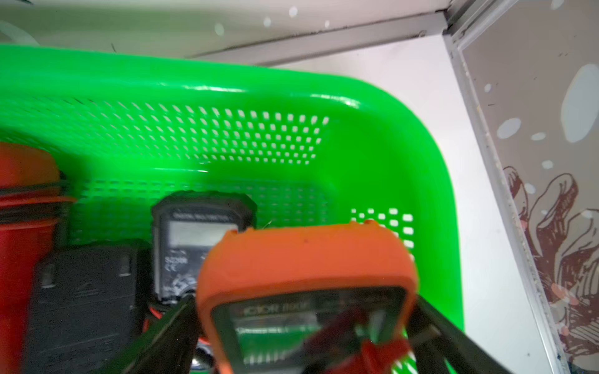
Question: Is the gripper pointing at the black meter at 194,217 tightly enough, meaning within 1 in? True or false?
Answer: False.

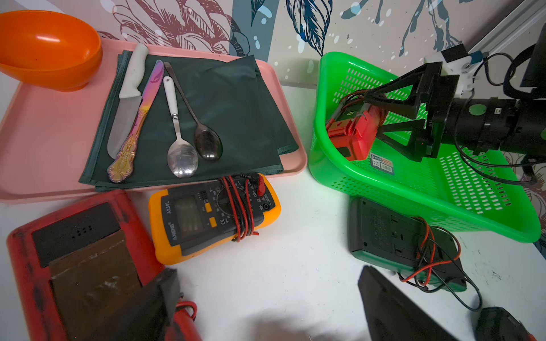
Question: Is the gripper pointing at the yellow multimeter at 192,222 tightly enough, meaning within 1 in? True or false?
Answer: False.

